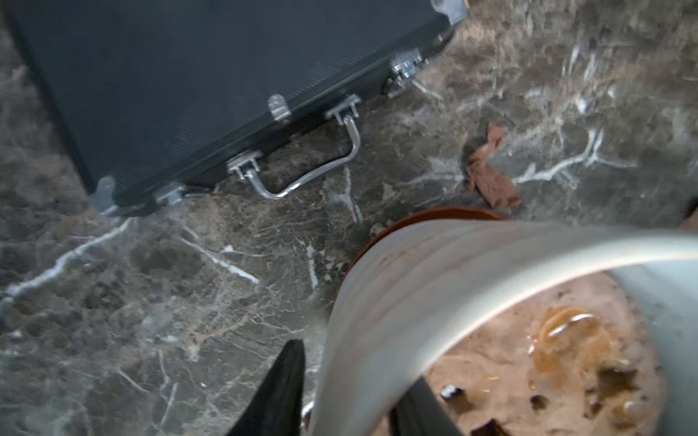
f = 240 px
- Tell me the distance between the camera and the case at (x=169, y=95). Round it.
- 17 centimeters
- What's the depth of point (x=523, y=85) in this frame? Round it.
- 23 centimeters
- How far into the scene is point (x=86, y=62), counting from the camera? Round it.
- 18 centimeters
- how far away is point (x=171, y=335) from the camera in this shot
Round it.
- 24 centimeters
